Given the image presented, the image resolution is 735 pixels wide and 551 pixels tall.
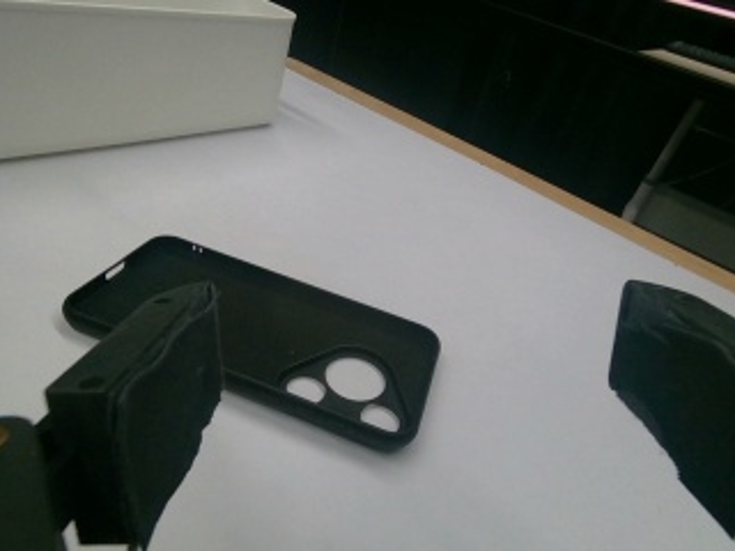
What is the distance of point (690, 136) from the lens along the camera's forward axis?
1475 millimetres

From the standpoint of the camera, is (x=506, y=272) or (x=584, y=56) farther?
(x=584, y=56)

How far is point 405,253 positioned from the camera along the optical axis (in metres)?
0.336

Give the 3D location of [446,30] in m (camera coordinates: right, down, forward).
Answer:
(0.232, -0.718, 1.456)

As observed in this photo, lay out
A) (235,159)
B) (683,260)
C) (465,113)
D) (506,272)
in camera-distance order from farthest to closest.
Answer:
(465,113), (683,260), (235,159), (506,272)

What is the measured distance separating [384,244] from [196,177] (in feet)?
0.463

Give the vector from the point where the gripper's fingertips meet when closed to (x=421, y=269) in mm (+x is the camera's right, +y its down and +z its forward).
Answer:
(25, -10, 212)

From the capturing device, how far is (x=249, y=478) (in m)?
0.184

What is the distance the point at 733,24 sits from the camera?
135.2cm

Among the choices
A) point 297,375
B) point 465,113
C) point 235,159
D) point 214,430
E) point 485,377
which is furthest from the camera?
point 465,113

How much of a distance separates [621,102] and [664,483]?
157.2cm

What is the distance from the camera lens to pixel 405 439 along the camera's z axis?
207 millimetres

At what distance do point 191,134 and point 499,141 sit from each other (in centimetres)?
141.3

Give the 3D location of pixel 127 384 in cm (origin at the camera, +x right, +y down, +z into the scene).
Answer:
(-3.1, 1.4, 6.4)

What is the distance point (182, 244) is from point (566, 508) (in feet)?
0.752

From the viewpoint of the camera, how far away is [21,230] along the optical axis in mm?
266

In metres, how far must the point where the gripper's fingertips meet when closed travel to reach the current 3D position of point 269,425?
0.118

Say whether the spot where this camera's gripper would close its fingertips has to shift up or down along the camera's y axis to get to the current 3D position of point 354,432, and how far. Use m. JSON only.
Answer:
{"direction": "down", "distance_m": 0.058}

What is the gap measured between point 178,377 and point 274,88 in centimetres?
40.1

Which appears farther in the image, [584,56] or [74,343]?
[584,56]

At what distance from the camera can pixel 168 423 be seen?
74mm

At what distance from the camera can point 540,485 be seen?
0.688ft

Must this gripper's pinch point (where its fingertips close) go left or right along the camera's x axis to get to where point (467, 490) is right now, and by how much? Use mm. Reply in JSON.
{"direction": "right", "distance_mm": 30}

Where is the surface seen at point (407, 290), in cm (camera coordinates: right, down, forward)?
(2.4, 0.9, 30.2)

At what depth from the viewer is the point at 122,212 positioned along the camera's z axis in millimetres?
301

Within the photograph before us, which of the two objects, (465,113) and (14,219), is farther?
(465,113)

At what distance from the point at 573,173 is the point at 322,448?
66.75 inches
